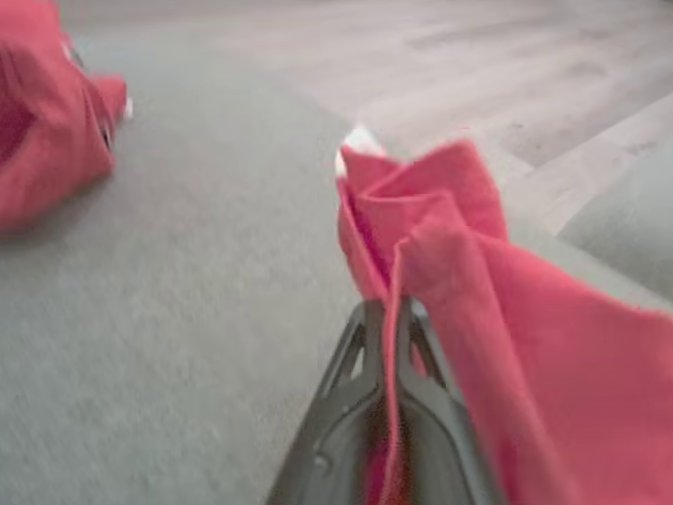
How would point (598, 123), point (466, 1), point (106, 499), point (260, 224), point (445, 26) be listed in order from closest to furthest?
point (106, 499)
point (260, 224)
point (598, 123)
point (445, 26)
point (466, 1)

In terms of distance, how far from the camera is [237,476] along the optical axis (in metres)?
0.153

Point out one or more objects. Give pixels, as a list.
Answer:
- cloth (442, 215)

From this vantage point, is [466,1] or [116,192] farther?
[466,1]

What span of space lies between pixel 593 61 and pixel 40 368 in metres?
1.995

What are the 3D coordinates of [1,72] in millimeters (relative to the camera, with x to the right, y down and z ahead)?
(-124, -67, 197)

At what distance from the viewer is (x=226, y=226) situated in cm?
24.9

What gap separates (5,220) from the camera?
0.695 feet

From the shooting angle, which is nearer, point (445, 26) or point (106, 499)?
point (106, 499)

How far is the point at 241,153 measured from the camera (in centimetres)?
30.9

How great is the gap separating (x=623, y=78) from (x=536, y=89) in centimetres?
42.8

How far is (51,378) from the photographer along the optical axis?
17.6 centimetres

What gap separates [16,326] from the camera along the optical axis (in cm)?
19.3

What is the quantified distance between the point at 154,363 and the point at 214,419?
0.033 metres

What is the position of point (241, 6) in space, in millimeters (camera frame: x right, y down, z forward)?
(-313, -823, 1736)

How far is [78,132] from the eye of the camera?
0.693 ft

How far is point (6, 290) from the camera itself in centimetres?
20.7

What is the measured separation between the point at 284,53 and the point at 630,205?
1.237 m
